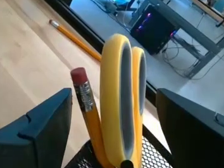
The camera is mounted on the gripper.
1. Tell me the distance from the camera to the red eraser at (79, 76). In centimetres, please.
Around 8.9 centimetres.
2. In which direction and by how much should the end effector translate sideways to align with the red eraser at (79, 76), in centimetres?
1.9 centimetres to the left.
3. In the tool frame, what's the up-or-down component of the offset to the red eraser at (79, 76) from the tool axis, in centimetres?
1.8 centimetres up.
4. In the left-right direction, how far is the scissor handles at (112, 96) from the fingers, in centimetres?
0.5 centimetres to the left.
